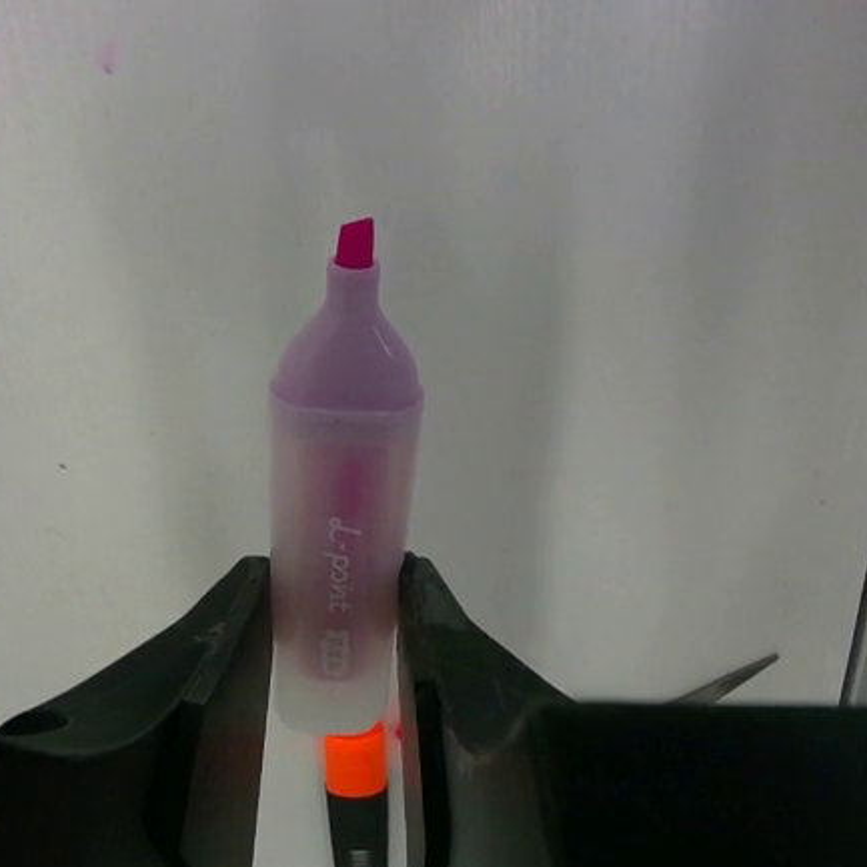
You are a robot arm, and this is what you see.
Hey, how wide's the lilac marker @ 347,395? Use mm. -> 21
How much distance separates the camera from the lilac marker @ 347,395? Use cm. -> 11.1
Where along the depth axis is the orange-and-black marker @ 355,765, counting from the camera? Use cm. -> 32.7
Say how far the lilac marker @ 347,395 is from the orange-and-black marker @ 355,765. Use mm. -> 252
